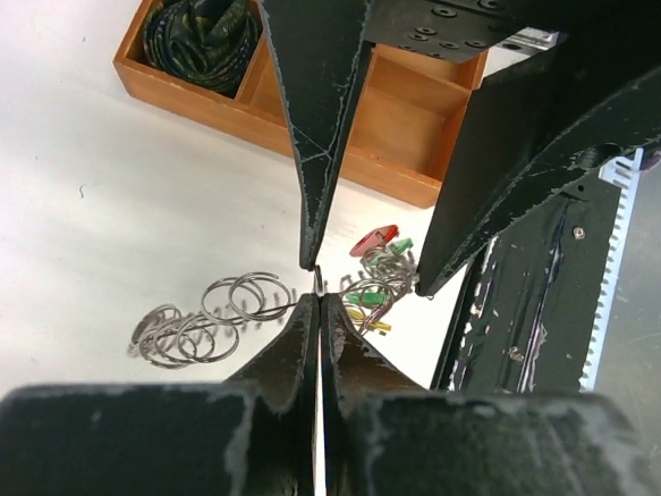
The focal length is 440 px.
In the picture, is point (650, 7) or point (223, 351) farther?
point (223, 351)

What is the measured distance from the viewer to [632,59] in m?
0.075

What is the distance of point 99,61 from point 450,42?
0.324 meters

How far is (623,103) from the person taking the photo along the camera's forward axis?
0.079 m

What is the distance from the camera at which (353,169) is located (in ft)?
1.134

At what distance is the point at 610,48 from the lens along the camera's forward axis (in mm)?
81

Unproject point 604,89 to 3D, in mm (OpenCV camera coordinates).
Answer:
(50, -29, 80)

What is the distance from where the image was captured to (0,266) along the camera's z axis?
1.014 feet

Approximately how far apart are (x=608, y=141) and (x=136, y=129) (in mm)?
335

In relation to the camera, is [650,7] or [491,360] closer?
[650,7]

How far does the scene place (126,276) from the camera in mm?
324

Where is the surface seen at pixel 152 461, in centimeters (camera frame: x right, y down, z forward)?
(-1.2, 1.5, 3.1)

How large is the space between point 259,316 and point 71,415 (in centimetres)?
30.8

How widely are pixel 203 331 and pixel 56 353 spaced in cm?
10.1

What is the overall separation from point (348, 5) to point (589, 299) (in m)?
0.403

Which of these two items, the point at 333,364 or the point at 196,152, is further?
the point at 196,152

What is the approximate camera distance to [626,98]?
77 millimetres

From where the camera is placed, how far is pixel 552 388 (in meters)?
0.371

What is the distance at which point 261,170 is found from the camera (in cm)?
35.7

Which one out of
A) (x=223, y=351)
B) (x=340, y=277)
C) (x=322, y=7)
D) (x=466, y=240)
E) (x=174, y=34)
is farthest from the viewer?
(x=340, y=277)

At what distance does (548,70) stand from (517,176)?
2.5 centimetres

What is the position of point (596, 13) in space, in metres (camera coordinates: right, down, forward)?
(0.051, -0.045, 0.084)

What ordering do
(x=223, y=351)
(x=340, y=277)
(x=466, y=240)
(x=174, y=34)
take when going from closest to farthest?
(x=466, y=240)
(x=174, y=34)
(x=223, y=351)
(x=340, y=277)
